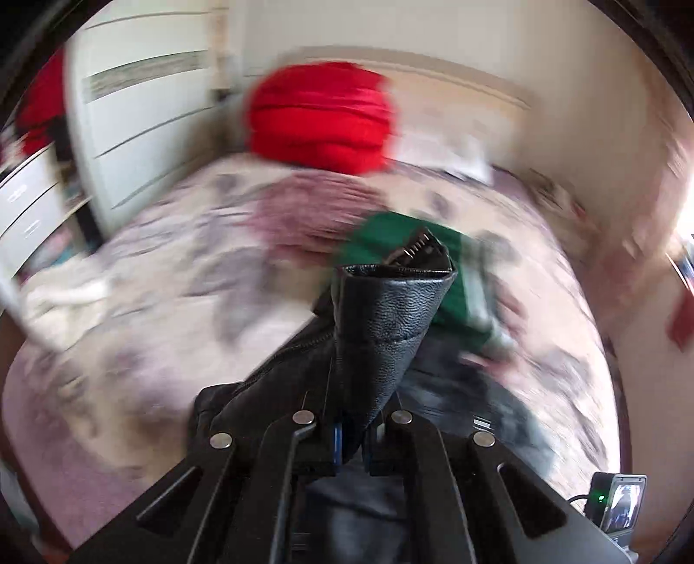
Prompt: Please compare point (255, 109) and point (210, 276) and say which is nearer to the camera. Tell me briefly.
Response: Point (210, 276) is the nearer one.

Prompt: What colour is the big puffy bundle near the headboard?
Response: Bright red

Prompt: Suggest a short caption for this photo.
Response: Gripper lifting clothing from a bed

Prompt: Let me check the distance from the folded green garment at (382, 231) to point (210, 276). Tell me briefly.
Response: Best guess: 41.6cm.

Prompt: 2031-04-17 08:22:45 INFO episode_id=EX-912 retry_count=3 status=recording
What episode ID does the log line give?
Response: EX-912

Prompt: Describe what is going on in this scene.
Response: A gripper is holding up part of a dark, leathery item over a bed with a floral cover. Other clothes and soft items lie on the bed, and there is pale furniture along the left side of the room.

